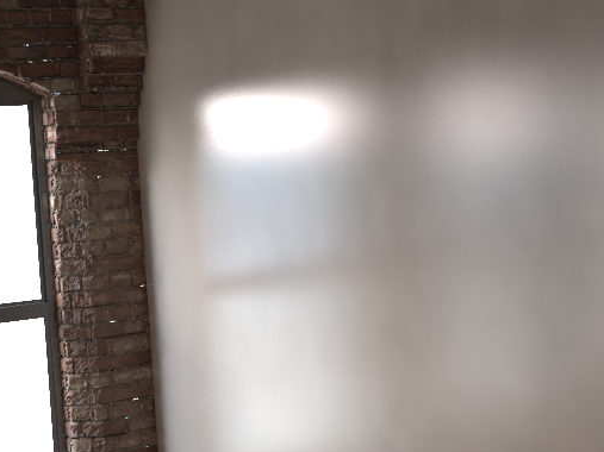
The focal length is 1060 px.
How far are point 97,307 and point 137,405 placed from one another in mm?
519

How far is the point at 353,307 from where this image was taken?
11.3 feet

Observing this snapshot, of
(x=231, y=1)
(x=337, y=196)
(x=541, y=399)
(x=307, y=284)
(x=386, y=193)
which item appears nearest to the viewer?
(x=541, y=399)

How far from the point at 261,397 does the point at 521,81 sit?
1.91 metres

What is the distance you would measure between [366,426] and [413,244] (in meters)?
0.69

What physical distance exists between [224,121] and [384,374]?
1351 millimetres

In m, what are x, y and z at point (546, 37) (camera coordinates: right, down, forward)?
(0.60, -0.46, 2.56)

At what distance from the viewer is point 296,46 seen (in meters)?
3.64

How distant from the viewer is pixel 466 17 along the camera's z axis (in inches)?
111

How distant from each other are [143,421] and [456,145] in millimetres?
2751

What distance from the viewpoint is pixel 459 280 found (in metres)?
2.95

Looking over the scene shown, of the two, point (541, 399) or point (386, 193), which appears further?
point (386, 193)

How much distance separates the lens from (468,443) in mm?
2974

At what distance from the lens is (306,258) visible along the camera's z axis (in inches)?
145

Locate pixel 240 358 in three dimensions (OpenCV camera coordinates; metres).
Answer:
(-0.25, 0.53, 4.24)

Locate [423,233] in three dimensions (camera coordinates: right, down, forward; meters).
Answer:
(0.35, 0.02, 3.08)

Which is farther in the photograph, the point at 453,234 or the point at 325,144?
the point at 325,144

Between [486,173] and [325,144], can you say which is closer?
[486,173]

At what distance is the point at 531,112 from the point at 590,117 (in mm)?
200

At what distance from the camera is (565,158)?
254 cm

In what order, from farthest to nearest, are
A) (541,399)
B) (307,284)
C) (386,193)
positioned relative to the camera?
1. (307,284)
2. (386,193)
3. (541,399)

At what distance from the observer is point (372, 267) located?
10.9 ft

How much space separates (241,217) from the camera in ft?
13.5
